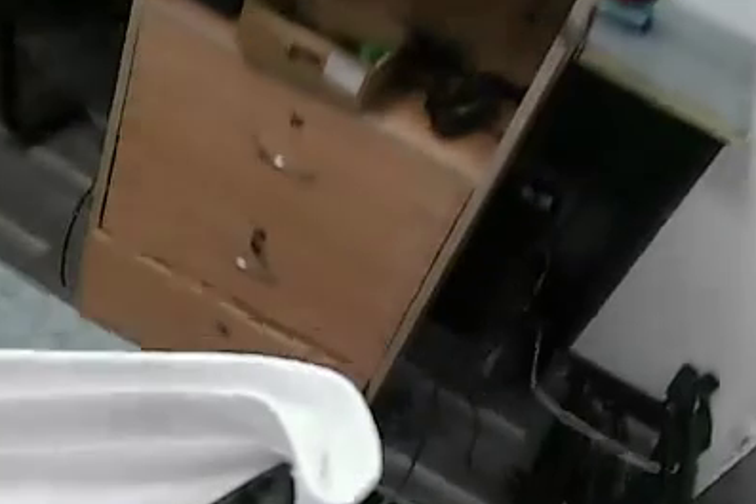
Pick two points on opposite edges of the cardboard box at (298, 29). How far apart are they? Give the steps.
Actual span ~ 18.1 cm
Opposite edges: (243, 4), (390, 72)
Apparent span = sqrt((390 - 243)**2 + (72 - 4)**2) = 162 px
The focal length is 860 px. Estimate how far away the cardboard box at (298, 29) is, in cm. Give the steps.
Distance = focal length * actual span / apparent span = 860 * 18.1 / 162 = 96.1 cm
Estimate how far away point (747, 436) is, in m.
1.27
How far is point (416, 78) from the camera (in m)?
1.10
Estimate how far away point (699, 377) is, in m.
1.43
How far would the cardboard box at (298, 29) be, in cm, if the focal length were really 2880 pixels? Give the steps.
Distance = focal length * actual span / apparent span = 2880 * 18.1 / 162 = 321.8 cm
